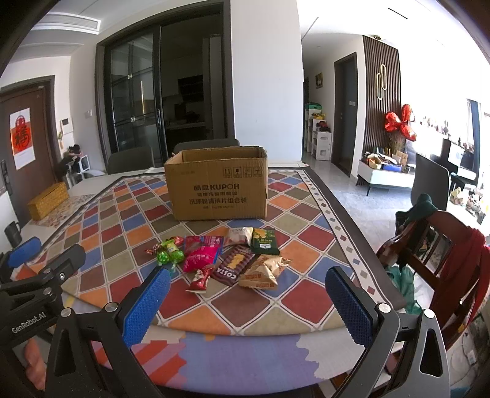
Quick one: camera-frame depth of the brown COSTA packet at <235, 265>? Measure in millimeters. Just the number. 323
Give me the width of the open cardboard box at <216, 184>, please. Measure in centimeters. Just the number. 22.7
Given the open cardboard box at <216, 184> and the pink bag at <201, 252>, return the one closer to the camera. pink bag
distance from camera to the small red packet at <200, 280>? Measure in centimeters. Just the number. 28.0
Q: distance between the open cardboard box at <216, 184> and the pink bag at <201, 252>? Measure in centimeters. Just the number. 16.3
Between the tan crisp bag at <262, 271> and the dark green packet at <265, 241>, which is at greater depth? dark green packet
